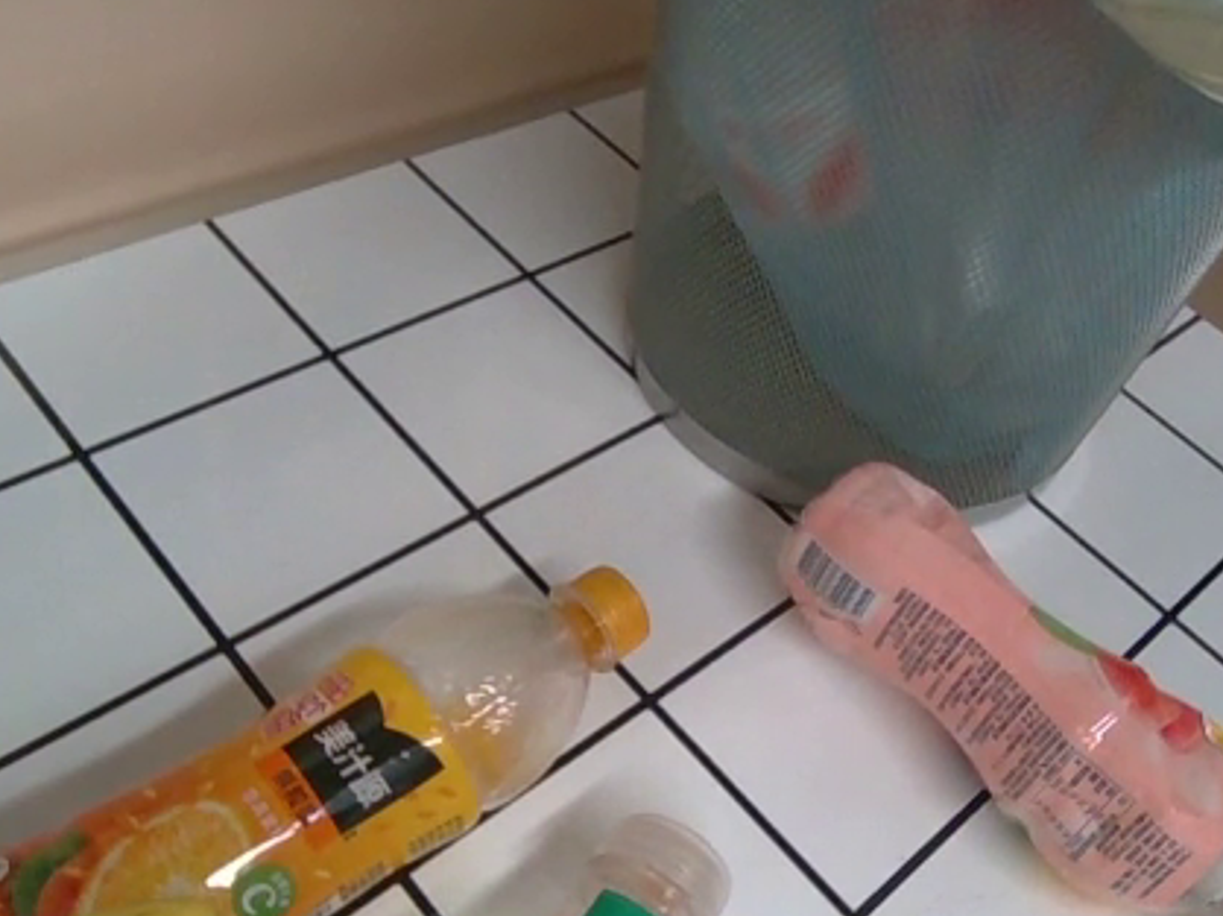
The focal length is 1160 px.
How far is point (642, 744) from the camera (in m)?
0.39
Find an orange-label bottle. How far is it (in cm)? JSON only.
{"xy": [294, 817], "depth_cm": 29.3}
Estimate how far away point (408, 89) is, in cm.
58.3
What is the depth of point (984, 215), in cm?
34.6
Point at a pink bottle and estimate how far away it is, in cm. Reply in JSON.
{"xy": [1124, 788], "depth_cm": 34.8}
